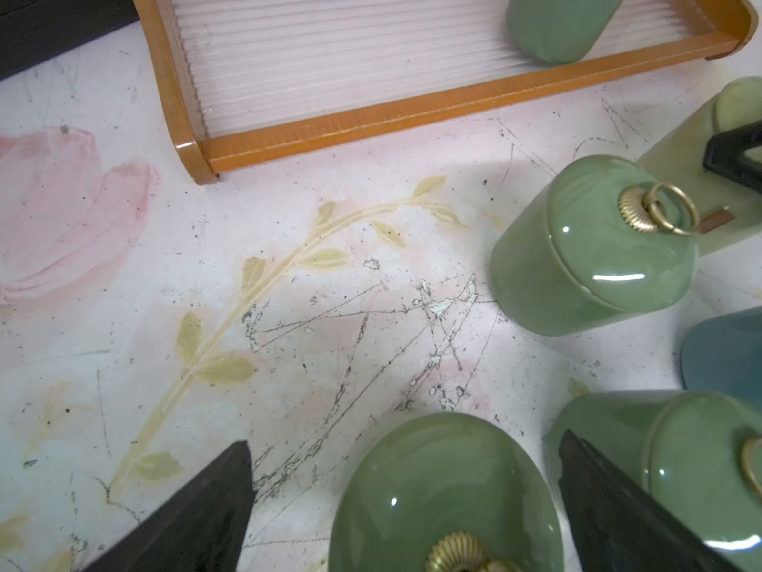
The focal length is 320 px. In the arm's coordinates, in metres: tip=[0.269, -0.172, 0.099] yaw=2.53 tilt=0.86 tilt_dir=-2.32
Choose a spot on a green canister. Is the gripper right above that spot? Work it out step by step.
Green canister: at (446, 495)
Where the gripper would land: (406, 456)
Error right in the picture ≈ 0.011 m
Error up in the picture ≈ -0.009 m
Picture right, in the arm's axes = (cos(yaw), sin(yaw)) = (cos(2.53), sin(2.53)) = (-0.819, 0.574)
Picture up, in the arm's axes = (-sin(yaw), cos(yaw)) = (-0.574, -0.819)
Move = error right × picture right + error up × picture up = 0.011 × (-0.819, 0.574) + (-0.009) × (-0.574, -0.819) = (-0.004, 0.014) m
Goal = tip + move = (0.269, -0.172) + (-0.004, 0.014) = (0.265, -0.158) m
Length of the move = √((-0.004)² + 0.014²) = 0.015 m
Lined up (within 0.02 m)? 0.015 < 0.02, so yes
